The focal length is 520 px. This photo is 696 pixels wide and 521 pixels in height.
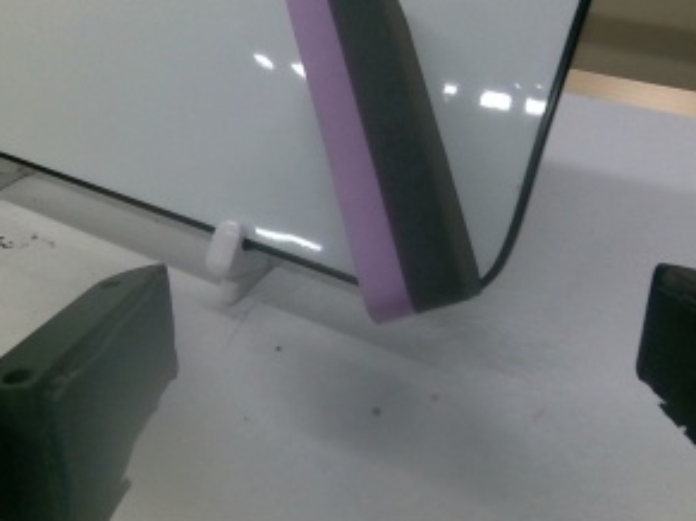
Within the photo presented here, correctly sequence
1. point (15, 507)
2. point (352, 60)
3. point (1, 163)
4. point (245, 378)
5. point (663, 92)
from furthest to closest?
point (663, 92) > point (1, 163) > point (245, 378) > point (352, 60) > point (15, 507)

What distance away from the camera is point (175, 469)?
16.8cm

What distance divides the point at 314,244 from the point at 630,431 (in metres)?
0.128

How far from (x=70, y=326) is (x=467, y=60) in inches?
6.09

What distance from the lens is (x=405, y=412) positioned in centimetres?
18.2

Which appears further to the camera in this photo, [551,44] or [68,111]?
[68,111]

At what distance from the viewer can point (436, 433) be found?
0.578 ft

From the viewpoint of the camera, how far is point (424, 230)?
0.442 feet

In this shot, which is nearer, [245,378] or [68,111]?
[245,378]

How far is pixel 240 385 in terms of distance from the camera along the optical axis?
0.192m

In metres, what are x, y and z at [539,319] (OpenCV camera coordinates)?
(0.079, 0.024, 0.214)

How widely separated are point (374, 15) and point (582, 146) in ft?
0.716

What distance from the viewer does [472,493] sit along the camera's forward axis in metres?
0.161

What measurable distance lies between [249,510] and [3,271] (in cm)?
16.6

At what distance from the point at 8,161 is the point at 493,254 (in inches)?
10.25

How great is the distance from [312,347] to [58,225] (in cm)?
15.2

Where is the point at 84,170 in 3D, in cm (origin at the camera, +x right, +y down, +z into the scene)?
(-12.1, -4.1, 24.1)

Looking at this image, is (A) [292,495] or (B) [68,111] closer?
(A) [292,495]

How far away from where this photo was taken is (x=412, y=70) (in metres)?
0.158

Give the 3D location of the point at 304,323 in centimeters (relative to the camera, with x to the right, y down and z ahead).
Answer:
(-1.7, 2.6, 21.3)

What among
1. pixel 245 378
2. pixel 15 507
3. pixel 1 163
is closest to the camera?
pixel 15 507

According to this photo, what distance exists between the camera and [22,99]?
0.256 meters

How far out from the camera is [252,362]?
0.654 ft
